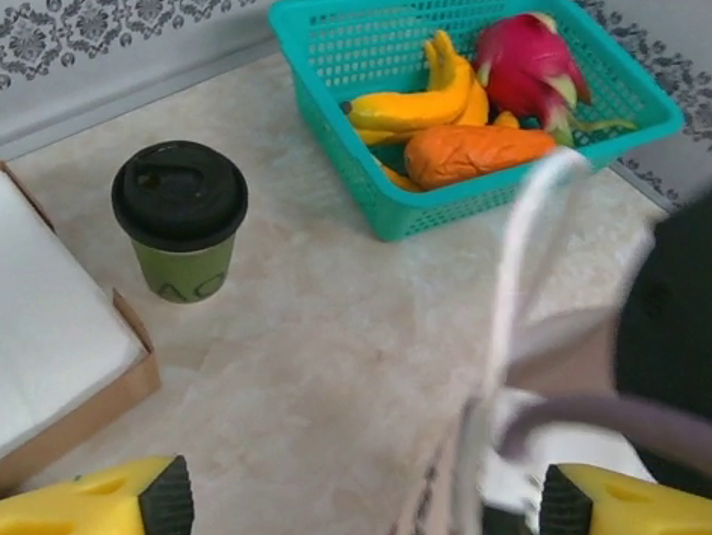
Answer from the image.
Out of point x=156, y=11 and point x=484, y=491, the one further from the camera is point x=156, y=11.
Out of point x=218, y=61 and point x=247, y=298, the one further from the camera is point x=218, y=61.
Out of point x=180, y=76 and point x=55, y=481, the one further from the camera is point x=180, y=76.
